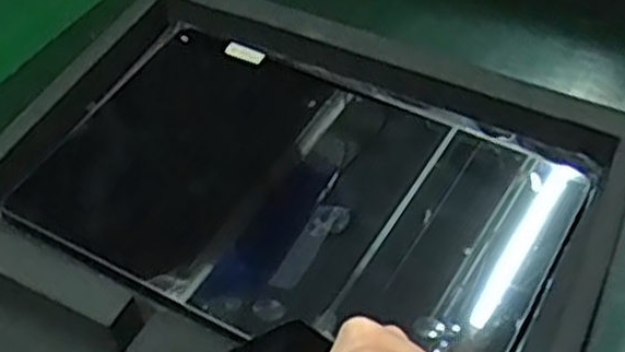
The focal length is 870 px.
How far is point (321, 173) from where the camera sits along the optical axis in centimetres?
45.0

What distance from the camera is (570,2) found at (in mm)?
550

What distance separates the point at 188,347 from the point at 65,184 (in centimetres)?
12.0

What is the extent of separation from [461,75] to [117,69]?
196 mm

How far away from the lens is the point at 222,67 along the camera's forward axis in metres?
0.514

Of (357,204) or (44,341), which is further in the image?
(357,204)

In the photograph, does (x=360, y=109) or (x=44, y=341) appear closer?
(x=44, y=341)

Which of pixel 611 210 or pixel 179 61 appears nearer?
pixel 611 210

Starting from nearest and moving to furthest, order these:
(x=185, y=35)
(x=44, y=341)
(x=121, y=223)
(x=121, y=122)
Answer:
1. (x=44, y=341)
2. (x=121, y=223)
3. (x=121, y=122)
4. (x=185, y=35)

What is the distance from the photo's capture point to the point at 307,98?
50.1 centimetres

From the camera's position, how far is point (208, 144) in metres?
0.472

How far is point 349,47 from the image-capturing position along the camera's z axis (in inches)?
19.65

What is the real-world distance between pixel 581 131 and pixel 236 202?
18.1 cm

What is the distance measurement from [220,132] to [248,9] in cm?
9.2

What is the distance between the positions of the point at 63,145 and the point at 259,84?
11.8 centimetres

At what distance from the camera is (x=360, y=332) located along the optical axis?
0.245m

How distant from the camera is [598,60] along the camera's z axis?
0.544 m

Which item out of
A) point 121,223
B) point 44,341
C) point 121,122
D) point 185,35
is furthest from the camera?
point 185,35

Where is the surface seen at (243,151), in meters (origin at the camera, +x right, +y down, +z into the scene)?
(-0.037, -0.013, 0.467)

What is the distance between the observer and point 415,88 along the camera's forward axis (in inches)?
19.03

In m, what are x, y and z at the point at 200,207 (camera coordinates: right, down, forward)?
(-0.057, 0.016, 0.441)

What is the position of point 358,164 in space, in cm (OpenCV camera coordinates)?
(2.4, -0.6, 45.3)

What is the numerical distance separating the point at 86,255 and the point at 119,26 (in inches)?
6.66
